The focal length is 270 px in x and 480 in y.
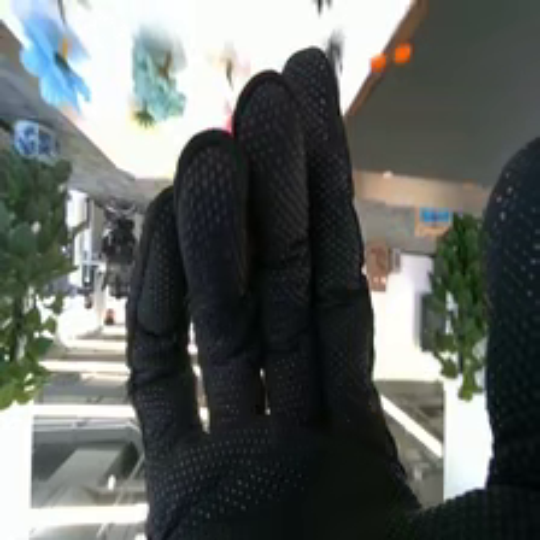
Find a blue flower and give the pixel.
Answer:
(54, 59)

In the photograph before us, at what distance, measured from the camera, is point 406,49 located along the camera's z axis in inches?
8.81

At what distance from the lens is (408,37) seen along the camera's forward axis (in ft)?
0.703
